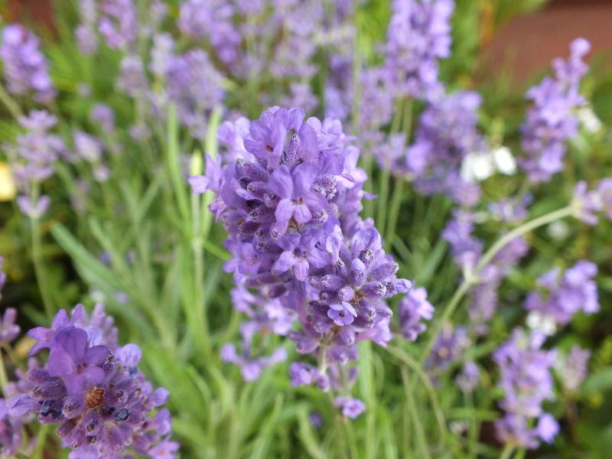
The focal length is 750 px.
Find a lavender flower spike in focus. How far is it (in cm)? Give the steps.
Location: (302, 244)
Opposite edges: (263, 113), (355, 416)
Span in the image = sqrt((355 - 263)**2 + (416 - 113)**2) = 317 px
Physical span ~ 4.9 cm
Depth = focal length * physical span / span in the image = 750 * 4.9 / 317 = 11.6 cm
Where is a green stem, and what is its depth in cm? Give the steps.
Location: (483, 264)
Opposite edges: (419, 360), (568, 206)
Span in the image = sqrt((568 - 419)**2 + (360 - 206)**2) = 214 px
Physical span ~ 4.6 cm
Depth = focal length * physical span / span in the image = 750 * 4.6 / 214 = 16.1 cm
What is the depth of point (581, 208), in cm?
17.7
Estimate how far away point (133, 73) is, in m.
0.227
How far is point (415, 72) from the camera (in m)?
0.202
